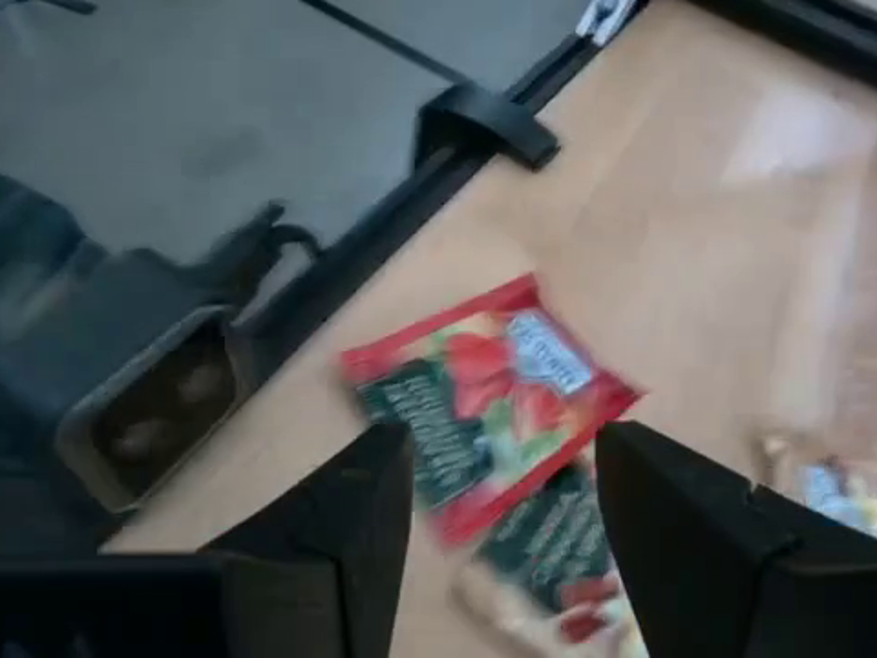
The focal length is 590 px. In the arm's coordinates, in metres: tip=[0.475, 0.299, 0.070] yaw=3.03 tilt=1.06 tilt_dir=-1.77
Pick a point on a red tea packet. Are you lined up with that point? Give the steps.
Red tea packet: pixel (483, 375)
Where the gripper would land if lowered vertically: (447, 551)
Error right in the picture ≈ 0.010 m
Error up in the picture ≈ 0.053 m
Picture right, in the arm's axes = (cos(yaw), sin(yaw)) = (cos(3.03), sin(3.03)) = (-0.994, 0.111)
Picture up, in the arm's axes = (-sin(yaw), cos(yaw)) = (-0.111, -0.994)
Move = error right × picture right + error up × picture up = 0.010 × (-0.994, 0.111) + 0.053 × (-0.111, -0.994) = (-0.016, -0.052) m
Target = tip + move = (0.475, 0.299) + (-0.016, -0.052) = (0.459, 0.247) m
Distance to move = √((-0.016)² + (-0.052)²) = 0.054 m
Lined up (within 0.02 m)? 0.054 ≥ 0.02, so no
